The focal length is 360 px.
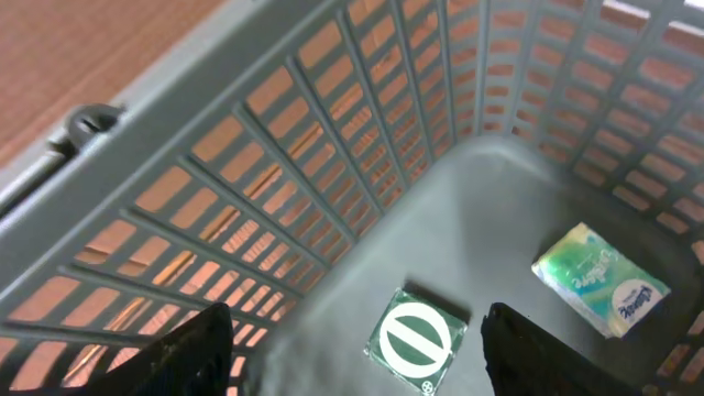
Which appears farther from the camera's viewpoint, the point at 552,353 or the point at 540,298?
the point at 540,298

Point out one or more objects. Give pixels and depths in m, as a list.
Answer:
- grey basket (329,165): 0.251 m
- green square packet (416,338): 0.285 m

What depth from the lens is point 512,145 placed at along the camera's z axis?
346 mm

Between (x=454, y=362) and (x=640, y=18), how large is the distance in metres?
0.26

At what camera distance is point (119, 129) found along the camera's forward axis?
0.14 m

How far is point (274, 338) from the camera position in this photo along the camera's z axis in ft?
1.09

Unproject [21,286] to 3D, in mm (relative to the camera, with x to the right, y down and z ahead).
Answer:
(-143, 38, 152)

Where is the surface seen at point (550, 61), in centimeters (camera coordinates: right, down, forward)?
(14.0, -9.8, 25.3)

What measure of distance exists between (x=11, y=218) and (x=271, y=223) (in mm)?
132

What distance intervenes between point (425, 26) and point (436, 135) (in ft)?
0.37

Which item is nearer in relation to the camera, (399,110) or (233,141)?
(233,141)

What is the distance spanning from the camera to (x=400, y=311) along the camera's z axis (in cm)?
29.6

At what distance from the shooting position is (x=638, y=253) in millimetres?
285

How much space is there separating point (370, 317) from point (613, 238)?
8.53 inches

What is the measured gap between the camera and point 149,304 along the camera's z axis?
20.9 cm

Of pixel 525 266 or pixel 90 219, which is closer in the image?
pixel 90 219

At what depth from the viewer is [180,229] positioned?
19.5cm

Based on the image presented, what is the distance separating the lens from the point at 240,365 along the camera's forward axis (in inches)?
12.40
